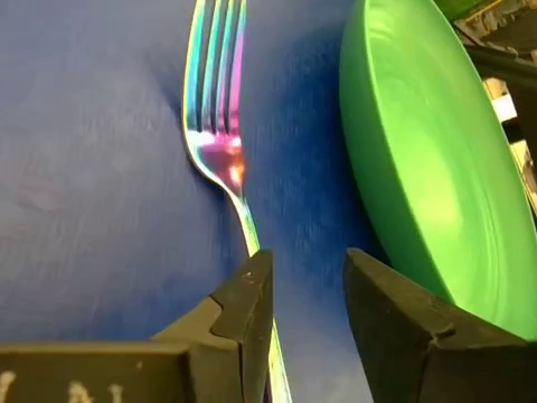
[request] From the middle of the image, which direction, right or left, should a sideways sweep go so that it meets the plate at x=436, y=191 on its way to the border?
[reply] right
[request] Would the tray at x=448, y=168 be left of centre in a horizontally flipped copy of this image?
[reply] yes
